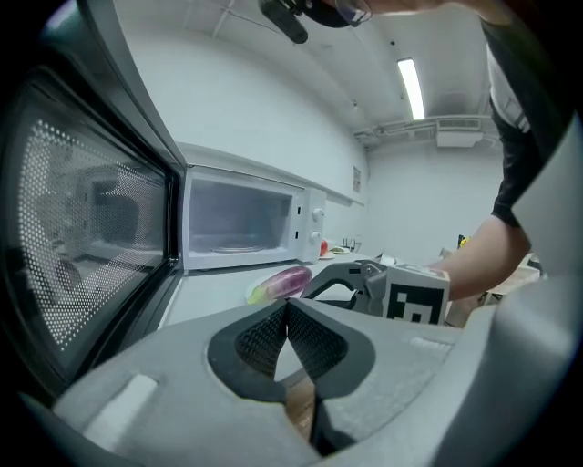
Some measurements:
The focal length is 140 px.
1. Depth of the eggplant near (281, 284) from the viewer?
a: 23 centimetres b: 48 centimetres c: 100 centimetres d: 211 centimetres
a
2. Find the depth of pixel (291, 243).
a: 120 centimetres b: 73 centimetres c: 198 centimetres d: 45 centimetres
d
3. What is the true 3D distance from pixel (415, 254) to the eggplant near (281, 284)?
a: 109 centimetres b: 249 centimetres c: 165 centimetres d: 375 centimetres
d
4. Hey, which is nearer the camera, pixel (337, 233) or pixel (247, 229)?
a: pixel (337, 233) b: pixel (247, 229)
b
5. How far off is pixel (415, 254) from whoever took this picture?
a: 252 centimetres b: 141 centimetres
a
